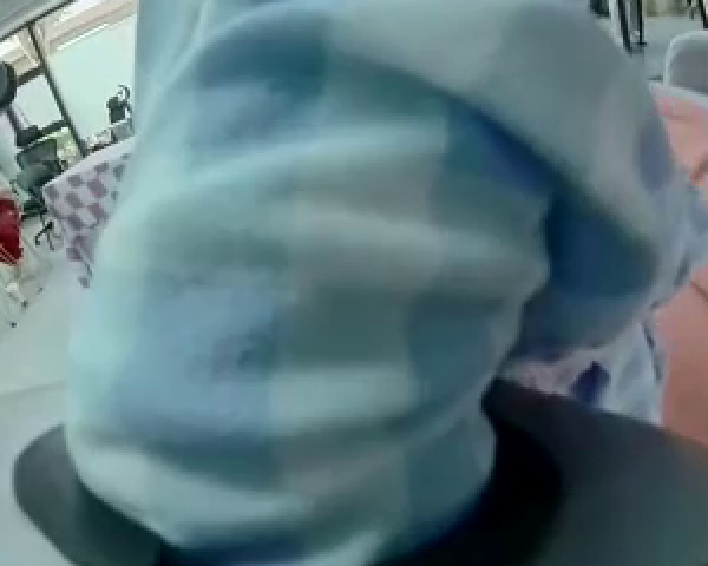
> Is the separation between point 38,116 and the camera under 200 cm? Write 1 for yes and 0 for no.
0
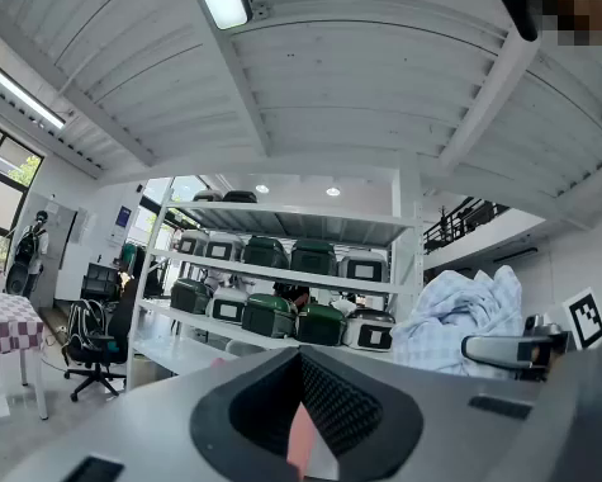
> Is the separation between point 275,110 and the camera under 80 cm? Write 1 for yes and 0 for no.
0
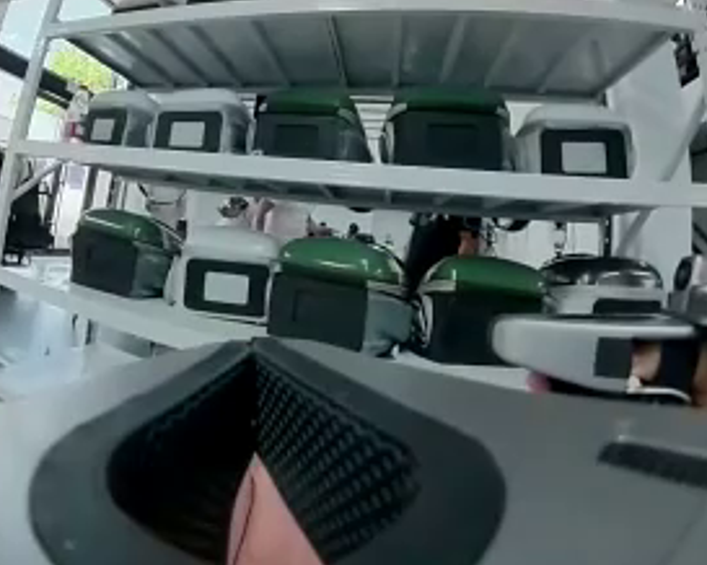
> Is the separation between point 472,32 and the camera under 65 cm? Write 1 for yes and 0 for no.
0
